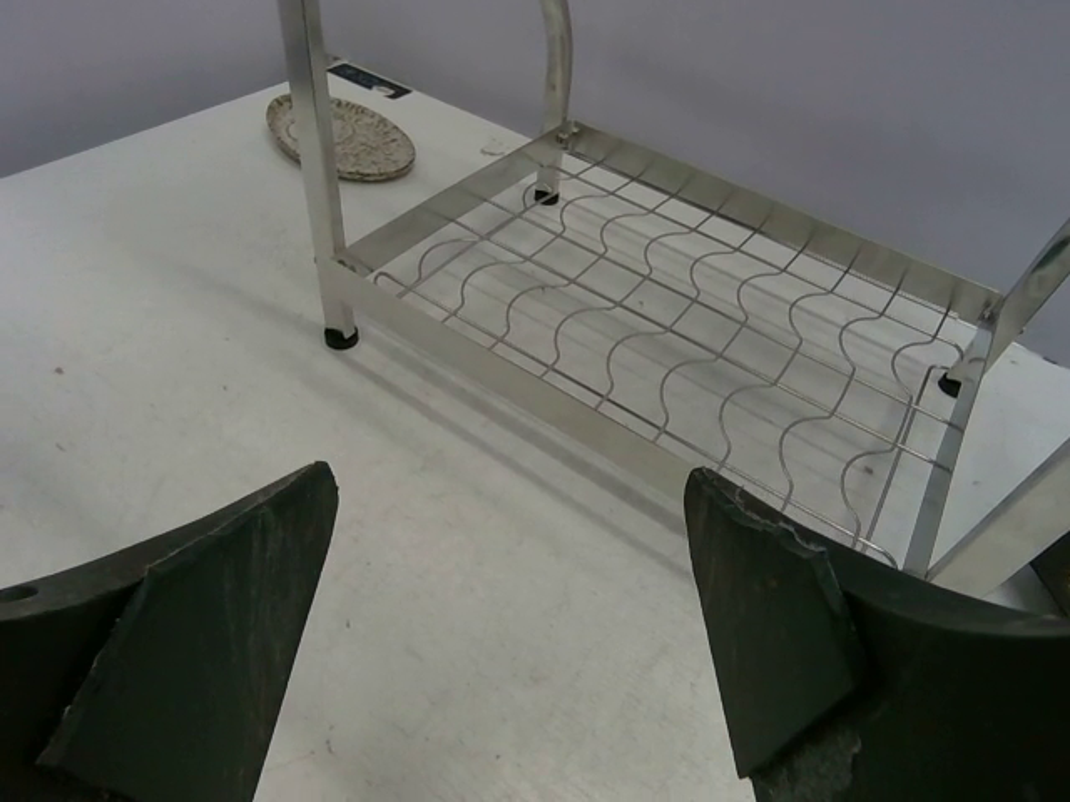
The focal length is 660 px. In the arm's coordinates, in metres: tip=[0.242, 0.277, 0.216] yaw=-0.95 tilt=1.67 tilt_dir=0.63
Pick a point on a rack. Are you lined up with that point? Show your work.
Rack: at (666, 313)
Where the gripper would land if lowered straight down: (484, 763)
Error right in the picture ≈ 0.122 m
Error up in the picture ≈ 0.327 m
Picture right, in the arm's axes = (cos(yaw), sin(yaw)) = (cos(-0.95), sin(-0.95)) = (0.582, -0.813)
Picture up, in the arm's axes = (-sin(yaw), cos(yaw)) = (0.813, 0.582)
Move = error right × picture right + error up × picture up = 0.122 × (0.582, -0.813) + 0.327 × (0.813, 0.582) = (0.337, 0.091) m
Goal = tip + move = (0.242, 0.277) + (0.337, 0.091) = (0.579, 0.368) m
Distance to move = √(0.337² + 0.091²) = 0.349 m
Lined up (within 0.02 m)? 0.349 ≥ 0.02, so no
